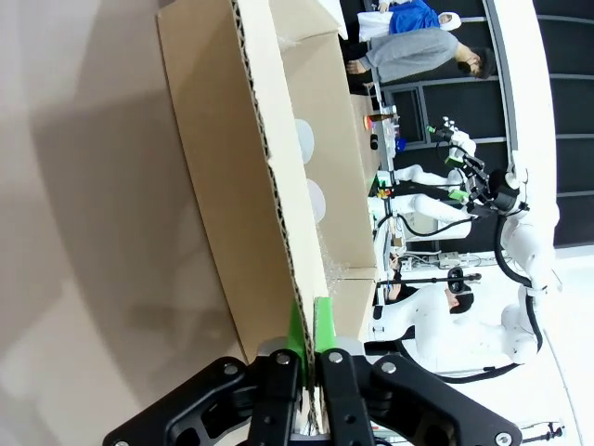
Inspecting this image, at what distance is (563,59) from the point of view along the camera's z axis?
314.9 centimetres

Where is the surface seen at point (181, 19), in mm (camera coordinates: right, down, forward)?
(-82, -148, 199)

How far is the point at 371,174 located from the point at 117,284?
2.393m

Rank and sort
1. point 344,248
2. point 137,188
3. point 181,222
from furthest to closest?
point 344,248 > point 181,222 > point 137,188

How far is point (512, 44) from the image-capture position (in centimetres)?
331.3

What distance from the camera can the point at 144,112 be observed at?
8.22 inches

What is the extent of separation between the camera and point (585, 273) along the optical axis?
373.1 cm

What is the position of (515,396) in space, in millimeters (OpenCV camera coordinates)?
(2316, 1778, 2707)

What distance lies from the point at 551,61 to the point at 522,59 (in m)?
0.496

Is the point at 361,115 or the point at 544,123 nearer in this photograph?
the point at 361,115

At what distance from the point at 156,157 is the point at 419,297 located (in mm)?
944

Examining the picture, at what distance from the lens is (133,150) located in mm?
199

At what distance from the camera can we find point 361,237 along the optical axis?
0.503 m

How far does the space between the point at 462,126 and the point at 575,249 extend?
2.854 m

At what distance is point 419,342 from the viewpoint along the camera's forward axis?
3.000 ft

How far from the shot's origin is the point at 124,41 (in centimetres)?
18.6

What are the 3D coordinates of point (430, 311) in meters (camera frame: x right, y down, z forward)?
(0.400, 0.250, 0.935)

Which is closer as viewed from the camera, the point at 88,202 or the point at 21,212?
the point at 21,212

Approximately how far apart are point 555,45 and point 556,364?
4.099m

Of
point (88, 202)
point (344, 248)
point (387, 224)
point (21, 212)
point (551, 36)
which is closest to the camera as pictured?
point (21, 212)

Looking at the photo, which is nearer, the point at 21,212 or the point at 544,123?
the point at 21,212

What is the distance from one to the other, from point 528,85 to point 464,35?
1.104m

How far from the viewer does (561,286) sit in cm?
369.0
